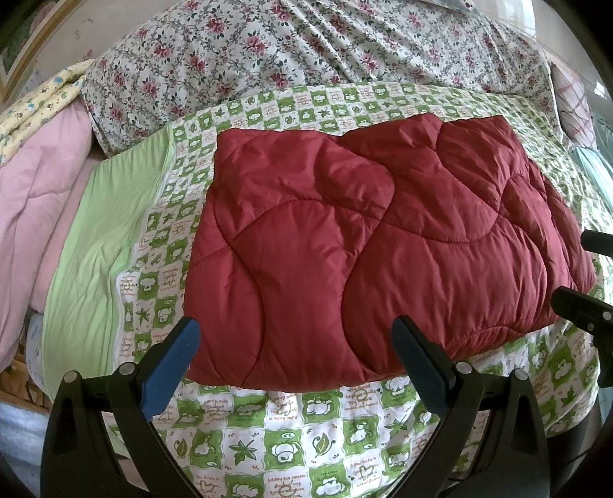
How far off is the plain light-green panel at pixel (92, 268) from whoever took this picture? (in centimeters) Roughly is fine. 35 cm.
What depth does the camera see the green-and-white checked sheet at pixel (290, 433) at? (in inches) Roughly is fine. Approximately 7 in.
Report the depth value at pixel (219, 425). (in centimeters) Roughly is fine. I'd estimate 18 cm.
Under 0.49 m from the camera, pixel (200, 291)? Yes
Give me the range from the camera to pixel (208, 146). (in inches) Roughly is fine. The camera is 20 in from pixel (208, 146).
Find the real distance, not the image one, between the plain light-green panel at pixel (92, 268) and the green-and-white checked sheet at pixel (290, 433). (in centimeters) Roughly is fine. They're about 47 cm apart.
